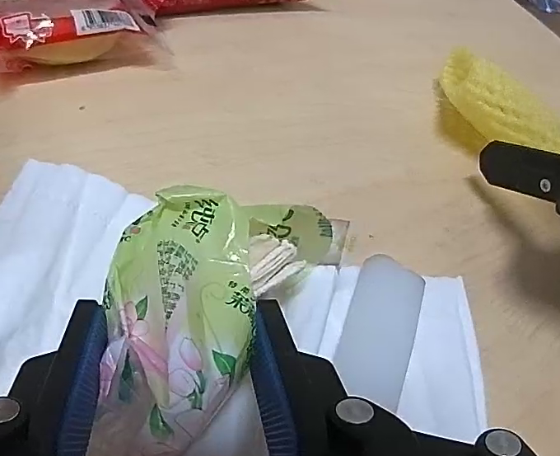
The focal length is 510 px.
Order the spot at column 432, row 284 and the spot at column 408, row 128 by distance to the camera: which is closest? -> the spot at column 432, row 284
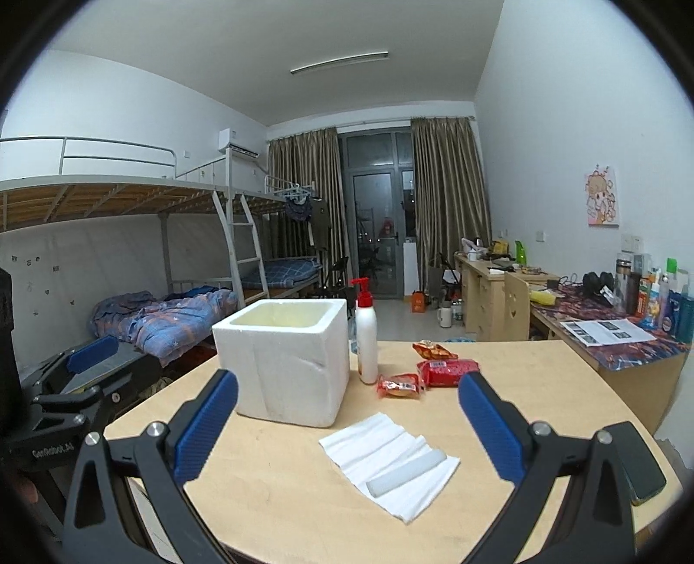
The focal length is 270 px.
Order the spot at column 292, row 273 and the spot at column 251, row 464 by distance to the camera: which is closest? -> the spot at column 251, row 464
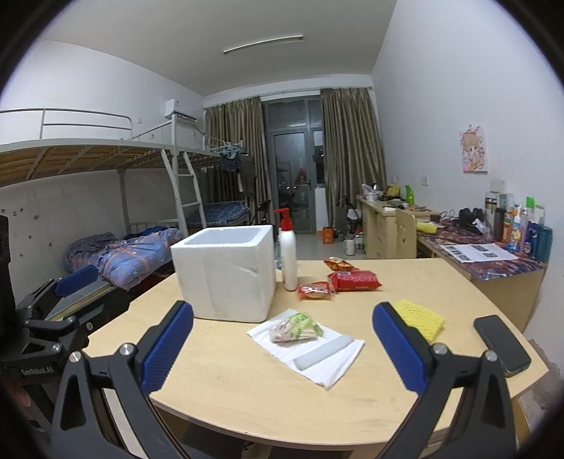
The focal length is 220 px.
Order the spot at column 140, row 194 and the spot at column 207, row 143 by distance to the camera: which is closest? -> the spot at column 140, row 194
